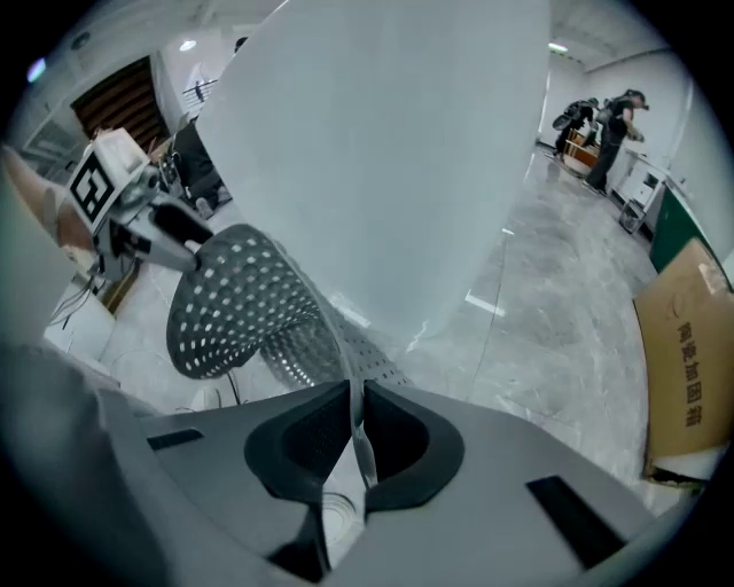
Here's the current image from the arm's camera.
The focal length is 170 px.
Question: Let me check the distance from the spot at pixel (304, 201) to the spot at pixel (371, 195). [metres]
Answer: approx. 0.137 metres

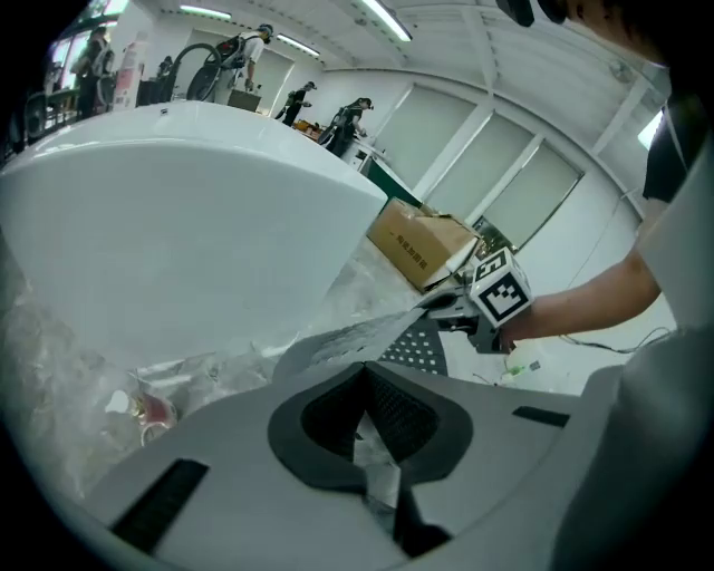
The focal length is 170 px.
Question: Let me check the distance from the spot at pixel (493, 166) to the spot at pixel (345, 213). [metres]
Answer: approx. 2.935 metres

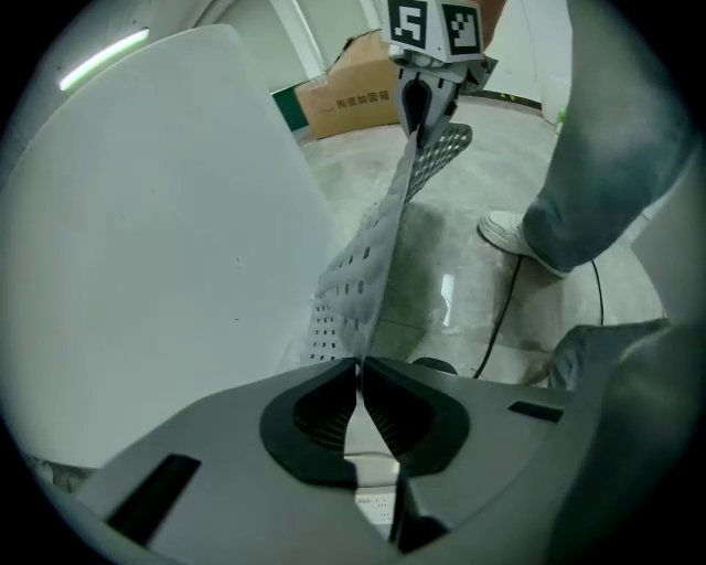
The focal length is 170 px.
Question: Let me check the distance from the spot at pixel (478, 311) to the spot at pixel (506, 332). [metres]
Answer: approx. 0.079 metres

